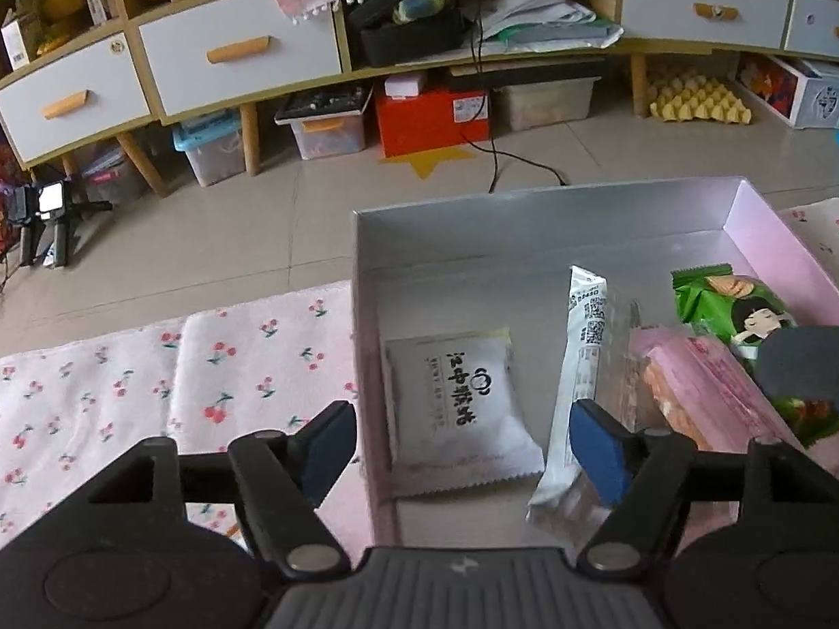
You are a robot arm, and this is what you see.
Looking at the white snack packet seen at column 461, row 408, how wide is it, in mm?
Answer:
54 mm.
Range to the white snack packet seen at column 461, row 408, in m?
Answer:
0.210 m.
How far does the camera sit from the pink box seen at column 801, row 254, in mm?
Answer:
246 mm.
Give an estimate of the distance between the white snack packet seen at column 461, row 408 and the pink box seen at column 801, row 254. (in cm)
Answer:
21.2 cm.
